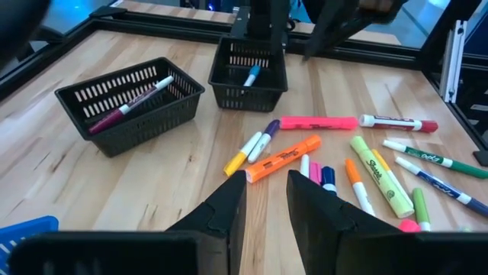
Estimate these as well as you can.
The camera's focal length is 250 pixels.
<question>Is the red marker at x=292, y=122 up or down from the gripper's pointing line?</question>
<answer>In the tool frame, pointing straight at the red marker at x=292, y=122 requires the gripper to move down.</answer>
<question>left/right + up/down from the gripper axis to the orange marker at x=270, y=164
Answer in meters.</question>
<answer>The sideways and vertical offset from the gripper's axis to the orange marker at x=270, y=164 is 0.02 m to the right and 0.08 m down.</answer>
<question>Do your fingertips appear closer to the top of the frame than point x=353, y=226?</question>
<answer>Yes.</answer>
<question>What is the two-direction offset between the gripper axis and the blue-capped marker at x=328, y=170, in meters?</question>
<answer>Move the gripper 0.09 m to the right and 0.08 m down.</answer>
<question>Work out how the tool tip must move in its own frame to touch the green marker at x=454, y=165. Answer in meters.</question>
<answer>In the tool frame, the offset from the fingertips to the green marker at x=454, y=165 is 0.27 m to the right, 0.09 m down and 0.20 m forward.</answer>
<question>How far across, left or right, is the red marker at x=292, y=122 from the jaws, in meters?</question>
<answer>Roughly 0.06 m to the right.</answer>
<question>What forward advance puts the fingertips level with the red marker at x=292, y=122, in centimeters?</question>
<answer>Something like 25 cm.</answer>
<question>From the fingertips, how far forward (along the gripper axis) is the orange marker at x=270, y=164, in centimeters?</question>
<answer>Estimated 18 cm.</answer>
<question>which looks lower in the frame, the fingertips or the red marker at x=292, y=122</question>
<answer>In the frame, the fingertips appear lower than the red marker at x=292, y=122.</answer>
